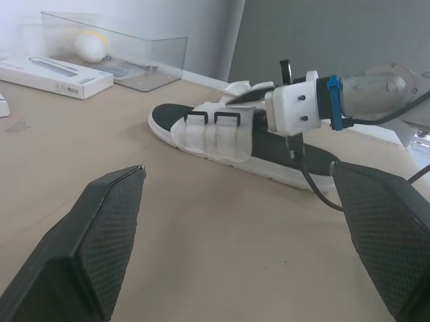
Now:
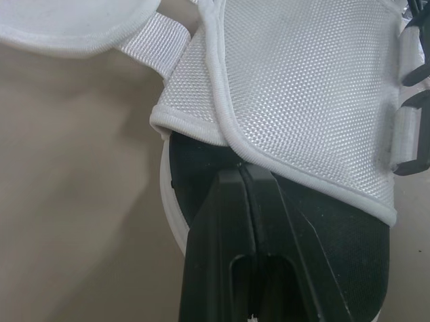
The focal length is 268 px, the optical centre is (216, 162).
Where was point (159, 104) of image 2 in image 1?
moved
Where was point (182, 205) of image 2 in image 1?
on the gripper
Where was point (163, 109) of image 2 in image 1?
moved
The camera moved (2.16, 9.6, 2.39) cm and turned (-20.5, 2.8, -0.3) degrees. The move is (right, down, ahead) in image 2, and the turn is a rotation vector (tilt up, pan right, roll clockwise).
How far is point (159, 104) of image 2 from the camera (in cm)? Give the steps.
In image 1: it moved, so can't triangulate
Depth by eye ≈ 9.9 cm
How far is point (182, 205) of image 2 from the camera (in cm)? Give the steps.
In image 1: it moves with the camera, so can't triangulate
Depth by eye ≈ 9.5 cm
